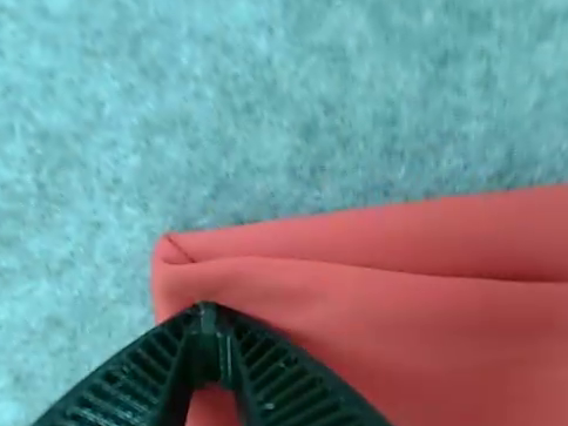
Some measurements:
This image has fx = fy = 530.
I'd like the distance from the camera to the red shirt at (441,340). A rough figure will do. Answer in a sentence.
In this image, the depth of the red shirt at (441,340) is roughly 0.12m.
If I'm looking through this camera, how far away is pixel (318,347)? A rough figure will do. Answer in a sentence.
The camera sees pixel (318,347) at a depth of 0.12m.
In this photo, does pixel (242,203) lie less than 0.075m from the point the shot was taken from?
no
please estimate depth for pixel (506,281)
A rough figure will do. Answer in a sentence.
In this image, the depth of pixel (506,281) is roughly 0.12m.
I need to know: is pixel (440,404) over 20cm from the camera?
no
